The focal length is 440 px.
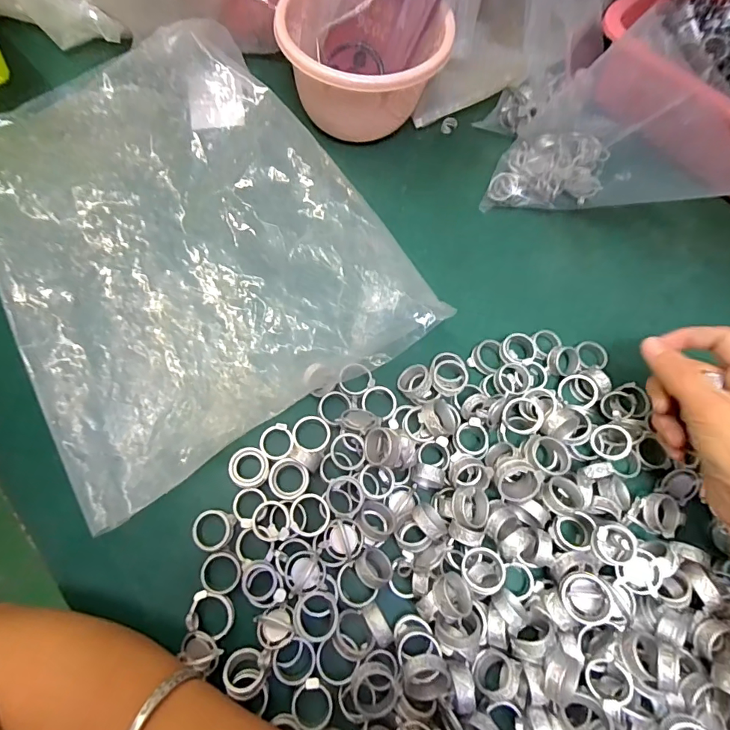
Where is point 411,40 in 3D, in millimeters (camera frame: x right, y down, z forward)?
(38, -283, 386)

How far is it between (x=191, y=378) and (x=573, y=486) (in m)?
0.28

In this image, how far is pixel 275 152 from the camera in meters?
0.37

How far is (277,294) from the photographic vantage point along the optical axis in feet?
1.16

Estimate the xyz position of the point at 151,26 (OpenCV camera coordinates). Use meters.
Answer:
(-0.194, -0.305, 0.376)

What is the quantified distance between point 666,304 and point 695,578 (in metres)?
0.22

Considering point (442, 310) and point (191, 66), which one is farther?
point (191, 66)

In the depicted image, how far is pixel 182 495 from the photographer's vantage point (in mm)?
291

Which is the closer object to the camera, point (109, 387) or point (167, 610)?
point (167, 610)

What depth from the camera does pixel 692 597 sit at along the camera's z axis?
299 millimetres

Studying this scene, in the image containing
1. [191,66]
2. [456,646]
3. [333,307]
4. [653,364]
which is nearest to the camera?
[456,646]

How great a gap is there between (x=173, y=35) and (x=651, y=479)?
541mm

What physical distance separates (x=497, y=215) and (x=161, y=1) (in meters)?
0.36

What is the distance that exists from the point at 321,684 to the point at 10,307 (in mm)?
349

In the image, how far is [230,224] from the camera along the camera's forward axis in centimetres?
36.6

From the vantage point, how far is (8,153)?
0.37 meters

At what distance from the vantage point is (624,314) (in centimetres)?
39.5

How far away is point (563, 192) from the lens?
0.42 metres

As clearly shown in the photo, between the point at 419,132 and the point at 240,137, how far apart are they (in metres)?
0.18

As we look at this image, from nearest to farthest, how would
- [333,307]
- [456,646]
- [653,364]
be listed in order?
[456,646] → [653,364] → [333,307]

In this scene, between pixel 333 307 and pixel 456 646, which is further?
pixel 333 307

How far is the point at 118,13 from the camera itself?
0.35 metres

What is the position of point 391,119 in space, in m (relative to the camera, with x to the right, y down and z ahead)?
(0.021, -0.222, 0.398)
